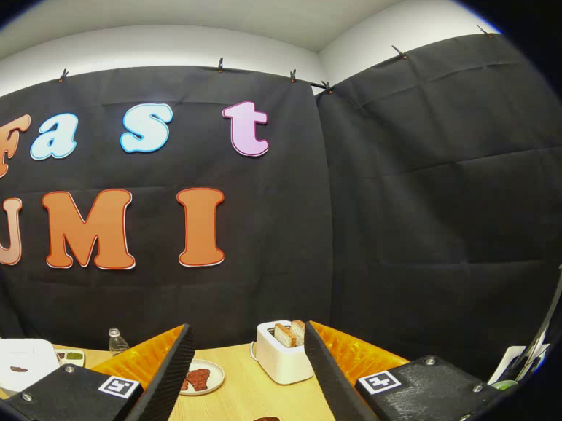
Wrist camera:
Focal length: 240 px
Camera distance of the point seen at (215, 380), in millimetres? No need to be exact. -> About 480 millimeters.
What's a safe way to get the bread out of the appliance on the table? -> Let it cool, then lift the slices gently by their top edges without poking metal inside.
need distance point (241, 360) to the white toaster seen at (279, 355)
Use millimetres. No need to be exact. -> About 256 millimeters.
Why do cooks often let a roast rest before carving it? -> Resting helps the meat hold on to its juices when it's cut.
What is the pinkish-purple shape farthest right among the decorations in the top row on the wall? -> A letter t
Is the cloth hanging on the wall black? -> Yes, it's black.
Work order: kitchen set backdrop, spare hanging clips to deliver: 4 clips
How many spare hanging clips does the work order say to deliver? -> 4 clips
